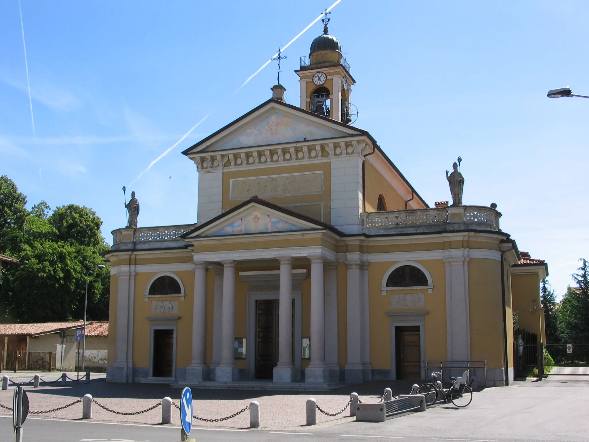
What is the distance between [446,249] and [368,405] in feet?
38.2

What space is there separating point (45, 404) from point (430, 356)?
14.5 m

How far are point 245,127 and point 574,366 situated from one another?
2756cm

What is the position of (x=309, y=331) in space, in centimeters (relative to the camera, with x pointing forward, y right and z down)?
(2758, 66, 476)

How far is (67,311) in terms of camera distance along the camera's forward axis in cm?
5419

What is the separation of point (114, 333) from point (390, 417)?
18.8 metres

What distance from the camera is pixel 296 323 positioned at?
91.2 feet

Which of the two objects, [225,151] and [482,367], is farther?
[225,151]

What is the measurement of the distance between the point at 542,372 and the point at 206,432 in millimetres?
20880

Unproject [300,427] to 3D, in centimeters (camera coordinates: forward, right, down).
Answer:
(1487, 14, 478)

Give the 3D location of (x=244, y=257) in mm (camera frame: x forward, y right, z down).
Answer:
(26328, -2049, 1494)

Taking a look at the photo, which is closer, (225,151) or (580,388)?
(580,388)

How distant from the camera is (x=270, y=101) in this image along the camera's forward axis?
29438 mm

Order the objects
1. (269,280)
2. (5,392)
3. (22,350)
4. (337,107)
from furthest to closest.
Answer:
(22,350) → (337,107) → (269,280) → (5,392)

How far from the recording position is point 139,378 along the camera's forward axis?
30.0m

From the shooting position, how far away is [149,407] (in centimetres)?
1883

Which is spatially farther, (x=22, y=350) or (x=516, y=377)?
(x=22, y=350)

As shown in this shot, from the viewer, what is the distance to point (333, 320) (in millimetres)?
26969

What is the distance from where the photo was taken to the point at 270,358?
28344 mm

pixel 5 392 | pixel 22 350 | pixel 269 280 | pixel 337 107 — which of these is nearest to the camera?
pixel 5 392

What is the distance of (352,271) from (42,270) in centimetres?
3415

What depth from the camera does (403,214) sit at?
27.0 meters

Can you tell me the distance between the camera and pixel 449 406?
18.1 m
